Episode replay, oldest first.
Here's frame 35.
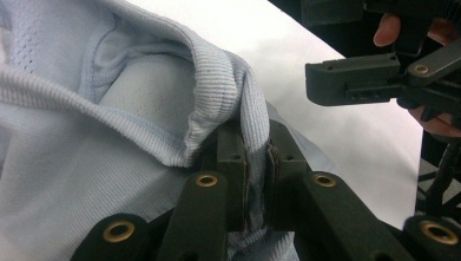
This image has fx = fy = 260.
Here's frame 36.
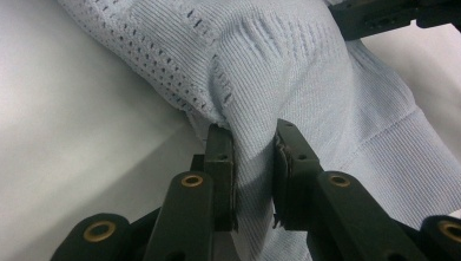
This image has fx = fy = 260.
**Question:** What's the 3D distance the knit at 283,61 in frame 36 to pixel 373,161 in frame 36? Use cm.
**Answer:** Around 10.0 centimetres

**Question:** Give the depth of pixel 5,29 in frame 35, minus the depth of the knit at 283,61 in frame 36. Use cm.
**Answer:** 8.9 centimetres

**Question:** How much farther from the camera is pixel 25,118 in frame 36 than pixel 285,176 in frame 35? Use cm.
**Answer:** 2.4 centimetres

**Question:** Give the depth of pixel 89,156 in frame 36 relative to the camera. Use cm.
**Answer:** Around 10.6 centimetres

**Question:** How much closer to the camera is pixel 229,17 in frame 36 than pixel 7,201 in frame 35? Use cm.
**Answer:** 2.4 centimetres

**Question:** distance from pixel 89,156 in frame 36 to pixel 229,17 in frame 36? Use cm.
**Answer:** Around 8.0 centimetres

